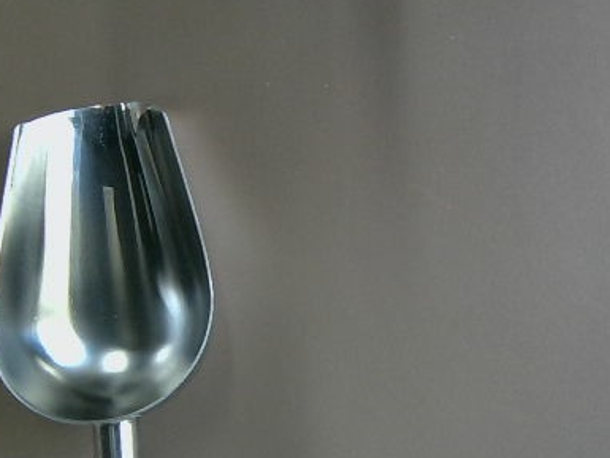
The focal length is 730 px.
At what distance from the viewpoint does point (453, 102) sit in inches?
13.67

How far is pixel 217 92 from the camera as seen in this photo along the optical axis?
36.1 centimetres

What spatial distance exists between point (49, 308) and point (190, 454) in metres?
0.10

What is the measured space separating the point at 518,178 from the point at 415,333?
0.09m

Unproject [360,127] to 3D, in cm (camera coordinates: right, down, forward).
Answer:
(2.7, -4.8, 35.2)

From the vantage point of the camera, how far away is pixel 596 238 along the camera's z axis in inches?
13.25

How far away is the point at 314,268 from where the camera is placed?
353mm

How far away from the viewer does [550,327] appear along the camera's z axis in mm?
338

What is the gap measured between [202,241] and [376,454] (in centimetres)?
13.1

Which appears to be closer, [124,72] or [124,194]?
[124,194]

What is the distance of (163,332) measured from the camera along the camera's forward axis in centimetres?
33.5

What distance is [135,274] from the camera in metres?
0.34

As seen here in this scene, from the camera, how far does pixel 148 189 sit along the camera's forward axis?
34.4cm

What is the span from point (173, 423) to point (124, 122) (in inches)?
5.66

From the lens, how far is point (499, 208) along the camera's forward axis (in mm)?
343

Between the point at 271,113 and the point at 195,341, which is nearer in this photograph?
the point at 195,341

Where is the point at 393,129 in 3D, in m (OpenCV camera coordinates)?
(0.042, -0.048, 0.350)

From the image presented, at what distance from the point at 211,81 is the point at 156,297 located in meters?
0.11

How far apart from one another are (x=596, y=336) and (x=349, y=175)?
14.1cm

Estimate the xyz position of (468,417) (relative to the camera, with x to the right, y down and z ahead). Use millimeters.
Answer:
(78, 90, 341)

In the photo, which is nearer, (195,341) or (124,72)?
(195,341)
